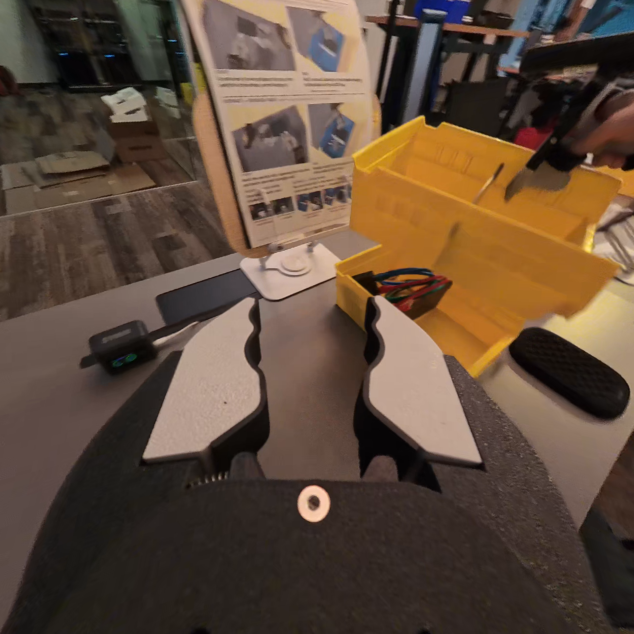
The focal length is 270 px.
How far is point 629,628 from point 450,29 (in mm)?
2745

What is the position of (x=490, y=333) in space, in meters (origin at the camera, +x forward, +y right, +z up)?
(0.504, 0.329, -0.032)

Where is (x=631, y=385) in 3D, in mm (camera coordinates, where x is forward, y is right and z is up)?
(493, 583, -127)

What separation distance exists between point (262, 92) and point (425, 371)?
462 millimetres

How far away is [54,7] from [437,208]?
282.82 inches

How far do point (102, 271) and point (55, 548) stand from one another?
2.07m

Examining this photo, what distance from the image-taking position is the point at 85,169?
2.44m

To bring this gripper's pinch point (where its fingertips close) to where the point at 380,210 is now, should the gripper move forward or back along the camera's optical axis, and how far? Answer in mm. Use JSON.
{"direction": "forward", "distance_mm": 193}

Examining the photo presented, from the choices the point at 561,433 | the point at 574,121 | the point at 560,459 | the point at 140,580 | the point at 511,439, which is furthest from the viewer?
the point at 561,433

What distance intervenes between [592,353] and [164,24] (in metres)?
6.53

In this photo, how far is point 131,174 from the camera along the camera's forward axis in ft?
8.44

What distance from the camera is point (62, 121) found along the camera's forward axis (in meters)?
3.52

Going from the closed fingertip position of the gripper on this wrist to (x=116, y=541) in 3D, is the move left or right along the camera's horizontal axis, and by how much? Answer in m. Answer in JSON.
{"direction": "left", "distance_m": 0.035}

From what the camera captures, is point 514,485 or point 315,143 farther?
point 315,143

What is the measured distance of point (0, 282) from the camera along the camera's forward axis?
1523mm

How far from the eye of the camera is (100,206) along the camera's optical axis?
7.030ft

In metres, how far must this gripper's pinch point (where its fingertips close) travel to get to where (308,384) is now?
0.33

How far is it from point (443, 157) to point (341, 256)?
0.32 meters

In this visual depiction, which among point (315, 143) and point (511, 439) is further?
point (315, 143)

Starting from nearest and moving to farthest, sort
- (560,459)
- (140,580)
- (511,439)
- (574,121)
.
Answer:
1. (140,580)
2. (511,439)
3. (574,121)
4. (560,459)

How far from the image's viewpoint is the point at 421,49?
2.701 ft

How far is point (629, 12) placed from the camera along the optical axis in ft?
11.71

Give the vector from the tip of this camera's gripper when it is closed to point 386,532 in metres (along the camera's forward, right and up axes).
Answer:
(-0.098, 0.013, -0.046)

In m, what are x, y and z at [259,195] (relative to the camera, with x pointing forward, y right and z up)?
(0.427, -0.092, 0.195)

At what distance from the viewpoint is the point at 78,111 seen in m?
3.87

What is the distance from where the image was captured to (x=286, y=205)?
0.46 metres

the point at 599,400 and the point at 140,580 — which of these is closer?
the point at 140,580
